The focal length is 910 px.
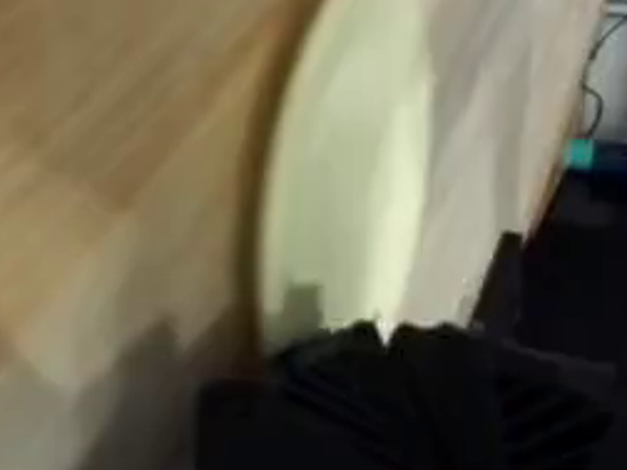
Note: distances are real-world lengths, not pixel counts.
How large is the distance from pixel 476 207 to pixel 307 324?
23.0 cm

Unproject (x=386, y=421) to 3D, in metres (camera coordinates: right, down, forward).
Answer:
(0.013, 0.034, 0.169)

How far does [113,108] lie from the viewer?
13.2 cm

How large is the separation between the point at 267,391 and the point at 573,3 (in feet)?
1.744

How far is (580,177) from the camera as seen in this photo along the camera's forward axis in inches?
93.97

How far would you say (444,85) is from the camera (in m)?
0.329

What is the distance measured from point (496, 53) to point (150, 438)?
29.5cm

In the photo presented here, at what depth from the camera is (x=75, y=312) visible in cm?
12.9

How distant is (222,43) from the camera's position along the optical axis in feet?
0.532

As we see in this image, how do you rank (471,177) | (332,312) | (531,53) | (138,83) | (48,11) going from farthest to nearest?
(531,53) → (471,177) → (332,312) → (138,83) → (48,11)

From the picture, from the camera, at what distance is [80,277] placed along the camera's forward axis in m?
0.129

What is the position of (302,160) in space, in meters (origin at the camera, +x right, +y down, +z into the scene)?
(-0.003, -0.016, 0.192)

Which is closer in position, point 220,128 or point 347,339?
point 220,128

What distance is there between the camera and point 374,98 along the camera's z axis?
23.2 cm

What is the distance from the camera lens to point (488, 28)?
383mm

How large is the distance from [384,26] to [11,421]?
0.144 meters

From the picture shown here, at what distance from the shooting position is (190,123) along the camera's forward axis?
0.509 ft

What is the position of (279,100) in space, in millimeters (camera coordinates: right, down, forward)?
(-7, -28, 191)

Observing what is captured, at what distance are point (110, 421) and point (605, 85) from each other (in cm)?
241.9

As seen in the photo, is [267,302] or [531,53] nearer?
[267,302]

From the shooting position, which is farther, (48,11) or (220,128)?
(220,128)

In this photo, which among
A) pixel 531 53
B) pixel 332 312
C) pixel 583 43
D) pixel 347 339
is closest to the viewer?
pixel 347 339

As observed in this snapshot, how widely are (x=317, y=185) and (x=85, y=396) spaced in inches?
3.39
